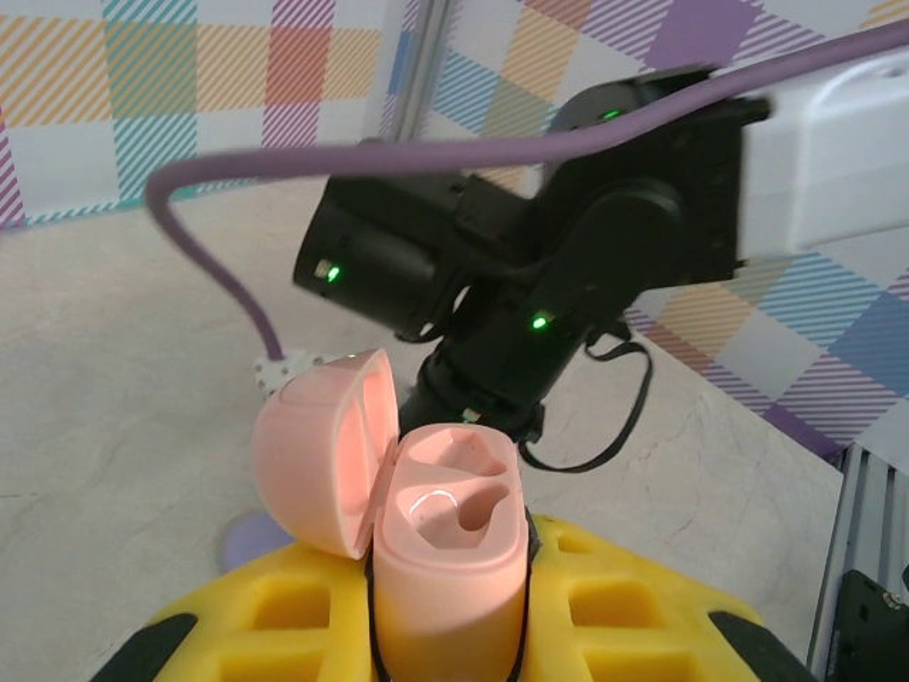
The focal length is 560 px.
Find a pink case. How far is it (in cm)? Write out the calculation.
Position in the image: (443, 533)
Edges: (311, 370), (517, 648)
Span in the image = sqrt((517 - 311)**2 + (648 - 370)**2) = 346 px
Real span ~ 4.7 cm
Depth = focal length * real span / span in the image = 560 * 4.7 / 346 = 7.6 cm
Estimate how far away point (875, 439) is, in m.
0.63
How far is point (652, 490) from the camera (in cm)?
49.1
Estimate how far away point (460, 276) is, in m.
0.22
